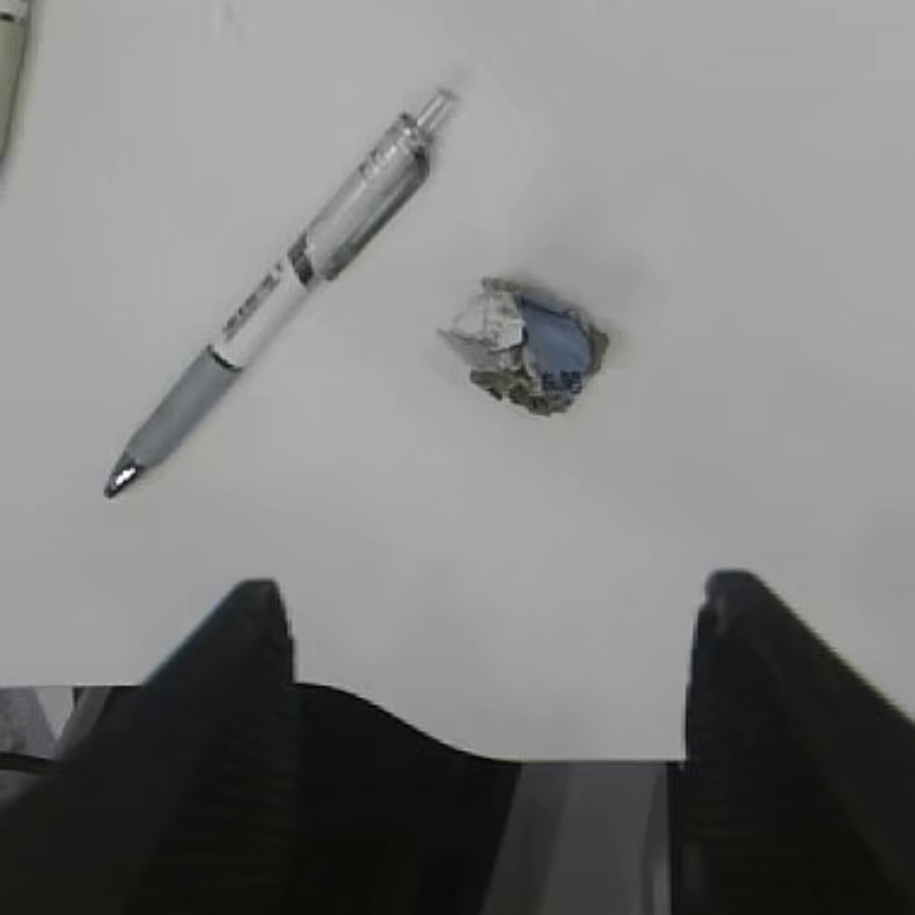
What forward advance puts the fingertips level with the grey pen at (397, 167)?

approx. 20.5cm

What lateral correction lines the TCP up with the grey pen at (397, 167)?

1.9cm left

